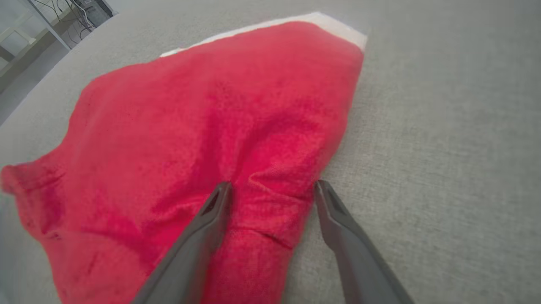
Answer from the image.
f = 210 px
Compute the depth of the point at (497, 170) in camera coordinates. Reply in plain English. It's about 9.1cm away.
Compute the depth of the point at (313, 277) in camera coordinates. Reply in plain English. It's about 9.7cm away.
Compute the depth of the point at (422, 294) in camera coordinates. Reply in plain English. It's about 8.1cm away.
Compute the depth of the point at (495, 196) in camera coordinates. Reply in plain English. It's about 8.7cm away.
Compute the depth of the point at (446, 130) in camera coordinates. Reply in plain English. It's about 10.7cm away.
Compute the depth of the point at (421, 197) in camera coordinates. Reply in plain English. It's about 9.6cm away.
